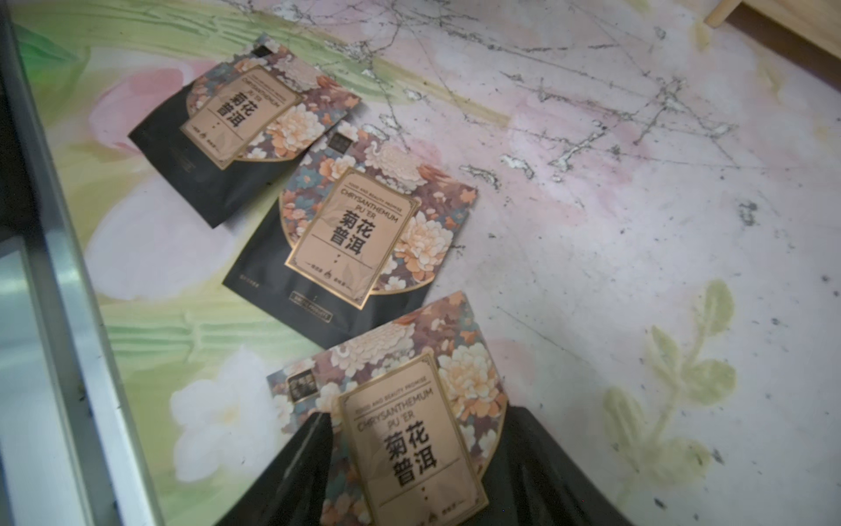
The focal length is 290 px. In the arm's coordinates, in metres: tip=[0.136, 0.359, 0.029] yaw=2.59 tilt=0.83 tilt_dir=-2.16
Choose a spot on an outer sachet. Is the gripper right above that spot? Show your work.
Outer sachet: pixel (236, 122)
Going straight down, the gripper lands at: (416, 420)
Offset right in the image: about -0.088 m
Offset up in the image: about 0.118 m
Image right, in the arm's axes = (cos(yaw), sin(yaw)) = (cos(2.59), sin(2.59)) = (-0.852, 0.524)
Image up, in the arm's axes = (-sin(yaw), cos(yaw)) = (-0.524, -0.852)
Move = offset right * image right + offset up * image up = -0.088 * (-0.852, 0.524) + 0.118 * (-0.524, -0.852) = (0.013, -0.147) m
Goal = tip + move = (0.136, 0.359) + (0.013, -0.147) = (0.149, 0.212) m
Distance to move = sqrt(0.013^2 + (-0.147)^2) = 0.148 m
Lined up (within 0.02 m)? 0.148 >= 0.02, so no
